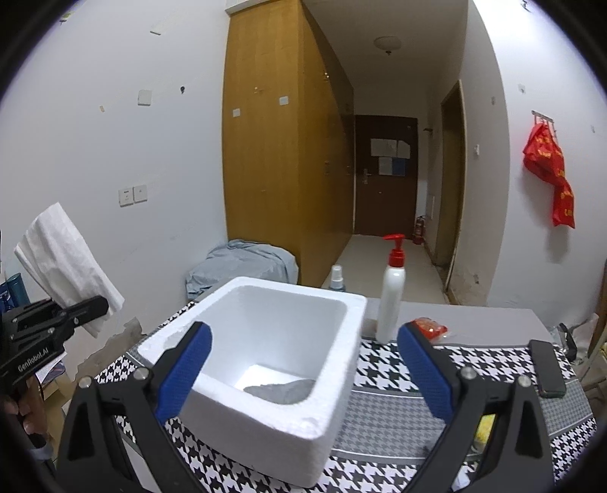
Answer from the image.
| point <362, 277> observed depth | 7.8 feet |
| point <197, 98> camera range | 3.7 feet |
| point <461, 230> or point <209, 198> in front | point <209, 198> |
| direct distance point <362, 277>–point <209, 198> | 5.5 feet |
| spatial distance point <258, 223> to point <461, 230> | 5.6 feet |
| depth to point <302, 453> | 0.4 feet |
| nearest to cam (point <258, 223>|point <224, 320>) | point <224, 320> |
